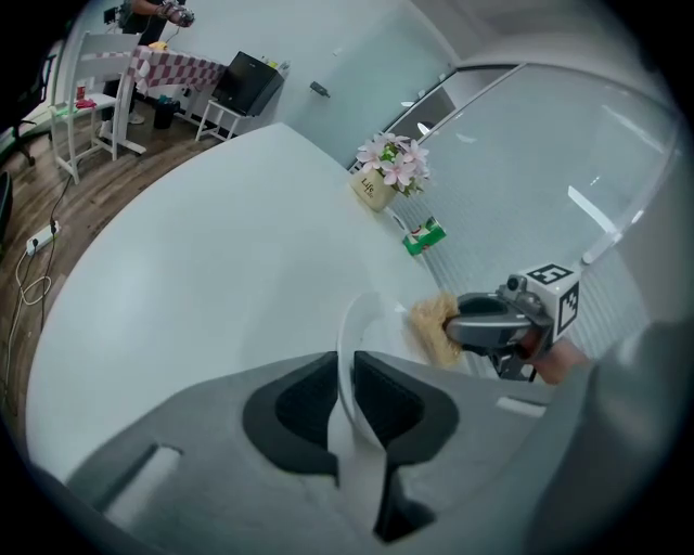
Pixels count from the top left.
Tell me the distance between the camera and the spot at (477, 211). Approx. 0.492 m
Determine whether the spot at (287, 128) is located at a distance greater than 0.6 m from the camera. No
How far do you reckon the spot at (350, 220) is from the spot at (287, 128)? Approx. 0.375 m
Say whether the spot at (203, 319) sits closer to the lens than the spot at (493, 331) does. Yes
